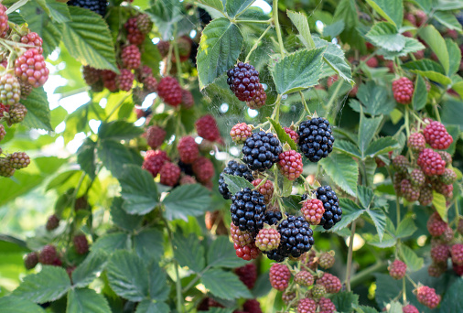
estimated width of the berry stem at <256, 44> ... 2 millimeters.
estimated width of the blackberry at <316, 138> ... 19 millimeters.
greater camera distance (the cluster of red berries at <425, 166>, the unripe red blackberry at <31, 68>) ... The cluster of red berries.
the berry stem at <256, 44> span ... 26 millimeters.
